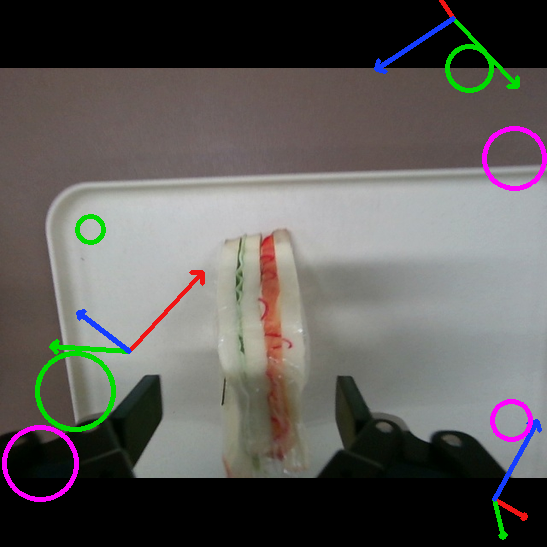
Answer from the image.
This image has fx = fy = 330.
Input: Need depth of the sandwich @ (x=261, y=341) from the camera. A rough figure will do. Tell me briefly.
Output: 7 inches from the camera.
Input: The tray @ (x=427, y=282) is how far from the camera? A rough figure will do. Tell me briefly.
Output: Estimated at 10 inches.
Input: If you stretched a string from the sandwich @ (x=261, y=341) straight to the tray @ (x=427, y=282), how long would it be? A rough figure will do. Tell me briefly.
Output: approx 6 inches
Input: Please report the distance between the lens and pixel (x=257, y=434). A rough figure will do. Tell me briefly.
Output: It's about 6 inches away.
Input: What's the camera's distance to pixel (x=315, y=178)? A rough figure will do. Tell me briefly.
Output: I'd say 9 inches.
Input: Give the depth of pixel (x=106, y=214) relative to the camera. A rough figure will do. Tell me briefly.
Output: I'd say 9 inches.
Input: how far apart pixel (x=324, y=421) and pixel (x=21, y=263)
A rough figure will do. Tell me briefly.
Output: Best guess: 10 inches.
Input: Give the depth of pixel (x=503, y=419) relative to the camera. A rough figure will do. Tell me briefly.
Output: Looks like 10 inches.
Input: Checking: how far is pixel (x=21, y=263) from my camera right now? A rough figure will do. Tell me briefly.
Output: Roughly 10 inches.
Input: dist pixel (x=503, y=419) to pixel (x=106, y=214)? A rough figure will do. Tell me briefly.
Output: That's roughly 14 inches.
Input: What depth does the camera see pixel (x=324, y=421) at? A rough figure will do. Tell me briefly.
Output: Maybe 10 inches.
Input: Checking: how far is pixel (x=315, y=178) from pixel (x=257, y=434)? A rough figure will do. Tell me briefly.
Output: ~7 inches
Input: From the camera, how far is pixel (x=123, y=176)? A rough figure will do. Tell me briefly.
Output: 9 inches from the camera.
